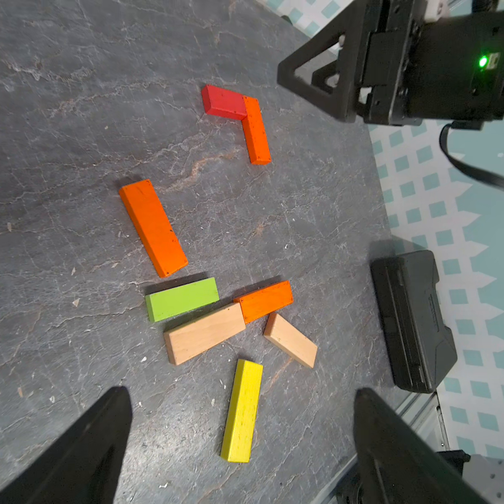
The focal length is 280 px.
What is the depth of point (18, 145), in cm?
22.5
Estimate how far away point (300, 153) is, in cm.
48.0
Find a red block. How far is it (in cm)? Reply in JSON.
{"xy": [223, 102], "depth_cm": 36.4}
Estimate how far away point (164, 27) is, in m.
0.343
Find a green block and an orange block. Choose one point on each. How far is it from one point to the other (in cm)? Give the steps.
Green block: at (173, 301), depth ~ 27.4 cm
Orange block: at (145, 208), depth ~ 27.0 cm
Gap in the image plane ~ 8.8 cm
Depth gap = 27.4 - 27.0 = 0.4 cm
Total distance = sqrt(gap in the image plane**2 + depth gap**2) = sqrt(8.8**2 + 0.4**2) = 8.8 cm
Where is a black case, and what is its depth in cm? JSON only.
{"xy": [422, 352], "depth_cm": 49.6}
